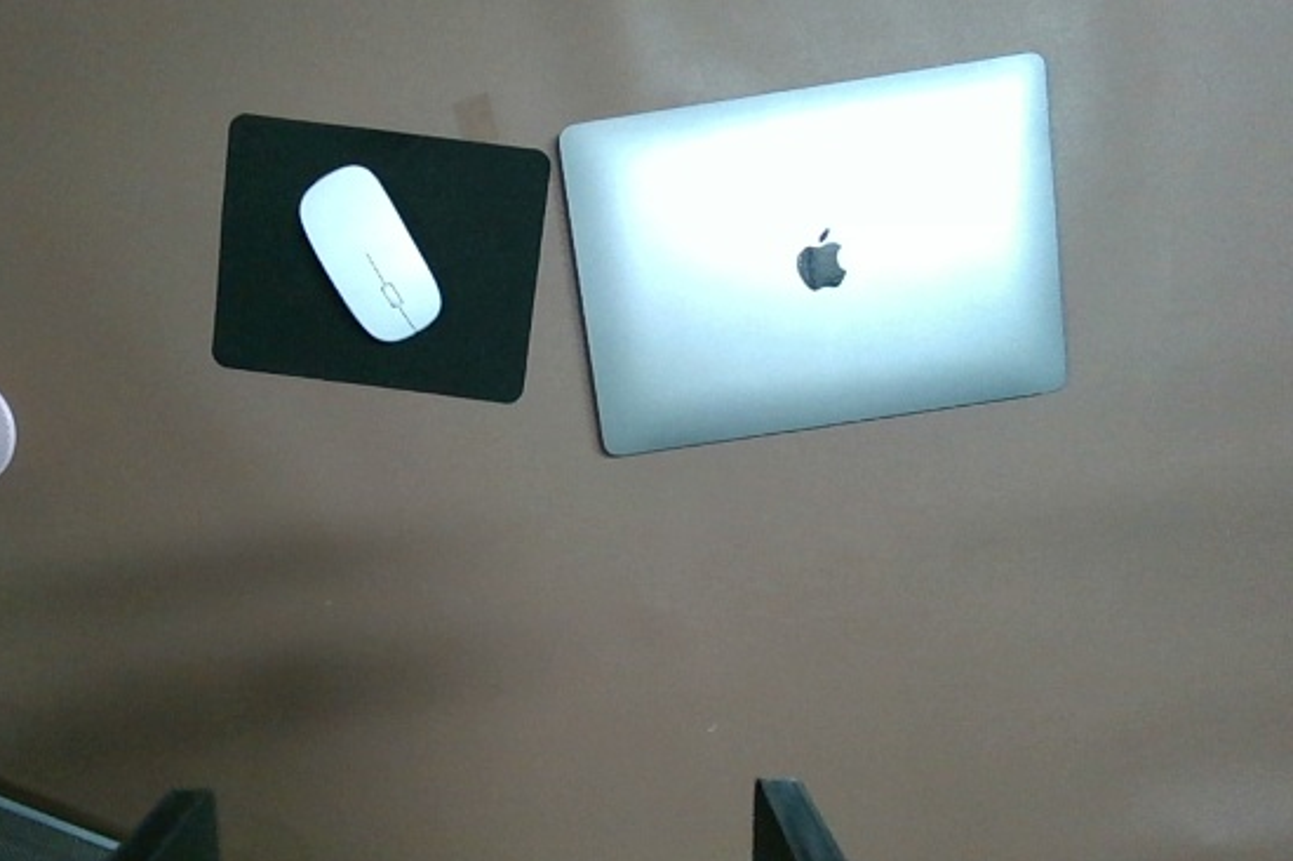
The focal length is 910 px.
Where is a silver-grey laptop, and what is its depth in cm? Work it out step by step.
Location: (805, 259)
Opposite edges: (582, 291), (1054, 220)
Size in pixels = √((1054 − 582)² + (291 − 220)²) = 477 px
True size ≈ 30.1 cm
Distance from the camera = focal length × true size / size in pixels = 910 × 30.1 / 477 = 57.4 cm
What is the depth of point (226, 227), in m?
0.588
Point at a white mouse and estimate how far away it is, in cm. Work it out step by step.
Location: (365, 248)
Opposite edges: (325, 178), (413, 333)
Size in pixels = √((413 − 325)² + (333 − 178)²) = 178 px
True size ≈ 11.1 cm
Distance from the camera = focal length × true size / size in pixels = 910 × 11.1 / 178 = 56.7 cm
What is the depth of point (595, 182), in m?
0.573
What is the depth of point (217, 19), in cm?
56.9
